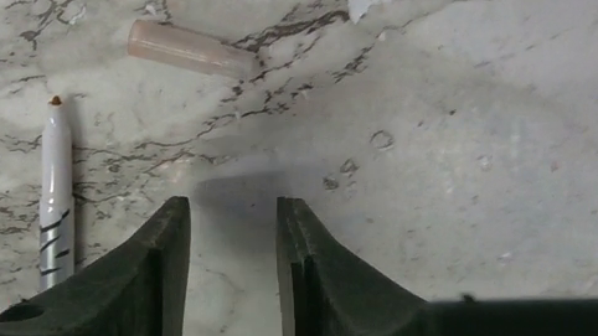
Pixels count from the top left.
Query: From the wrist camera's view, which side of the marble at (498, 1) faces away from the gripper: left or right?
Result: Right.
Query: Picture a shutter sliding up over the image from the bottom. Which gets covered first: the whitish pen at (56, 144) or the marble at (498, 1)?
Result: The whitish pen.
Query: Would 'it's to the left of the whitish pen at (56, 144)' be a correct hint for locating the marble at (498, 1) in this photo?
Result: No.
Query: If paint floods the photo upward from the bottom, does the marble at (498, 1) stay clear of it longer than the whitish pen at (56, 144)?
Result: Yes.
